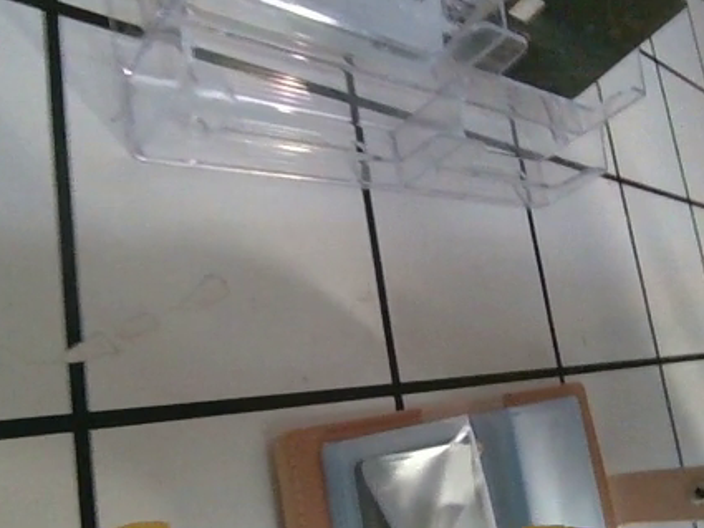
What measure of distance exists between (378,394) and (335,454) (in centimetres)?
2.9

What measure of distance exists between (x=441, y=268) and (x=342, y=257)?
0.05m

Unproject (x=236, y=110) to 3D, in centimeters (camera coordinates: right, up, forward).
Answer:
(-3.3, 4.4, 19.1)

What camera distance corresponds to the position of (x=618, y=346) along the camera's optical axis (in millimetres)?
314

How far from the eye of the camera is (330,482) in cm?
17.1

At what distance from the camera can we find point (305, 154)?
0.673ft

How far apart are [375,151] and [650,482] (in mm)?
168

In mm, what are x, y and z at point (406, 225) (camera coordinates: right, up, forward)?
(19, 13, 230)

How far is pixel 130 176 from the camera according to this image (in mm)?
162

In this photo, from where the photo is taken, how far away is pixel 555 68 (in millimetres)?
258

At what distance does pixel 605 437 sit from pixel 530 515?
0.266ft

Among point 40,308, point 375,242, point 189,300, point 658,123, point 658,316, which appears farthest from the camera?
point 658,123

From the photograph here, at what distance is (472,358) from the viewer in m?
0.23

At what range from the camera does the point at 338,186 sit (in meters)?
0.21

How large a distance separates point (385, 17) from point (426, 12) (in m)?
0.01

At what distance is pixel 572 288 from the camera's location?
0.30 metres

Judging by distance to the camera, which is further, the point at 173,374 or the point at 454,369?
the point at 454,369

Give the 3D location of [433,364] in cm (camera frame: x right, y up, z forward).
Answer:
(2.7, -3.4, 21.9)

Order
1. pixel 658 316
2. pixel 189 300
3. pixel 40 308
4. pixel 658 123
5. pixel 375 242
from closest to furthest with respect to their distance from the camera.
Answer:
1. pixel 40 308
2. pixel 189 300
3. pixel 375 242
4. pixel 658 316
5. pixel 658 123

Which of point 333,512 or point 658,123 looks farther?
point 658,123

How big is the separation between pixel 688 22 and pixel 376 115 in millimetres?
413

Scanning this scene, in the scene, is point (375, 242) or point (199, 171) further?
point (375, 242)

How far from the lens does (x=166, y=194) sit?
16.8 centimetres
